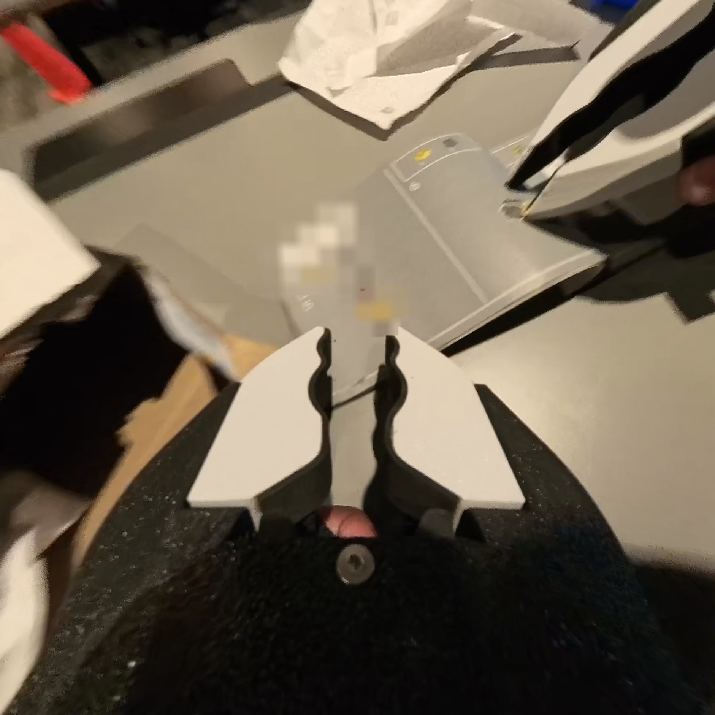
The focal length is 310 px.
Operator: Which is closer to the camera if you compare the point at (26, 29) and the point at (5, 127)? Answer in a sentence.
Robot: Comparing the point at (26, 29) and the point at (5, 127), the smaller distance from the camera belongs to the point at (26, 29).
Operator: Which is closer to the camera if you compare the point at (574, 459) and the point at (87, 327)? Answer in a sentence.
Robot: Comparing the point at (574, 459) and the point at (87, 327), the smaller distance from the camera belongs to the point at (574, 459).
Operator: Which is closer to the camera if you compare the point at (611, 368) and the point at (102, 322)? Answer in a sentence.
Robot: Comparing the point at (611, 368) and the point at (102, 322), the smaller distance from the camera belongs to the point at (611, 368).
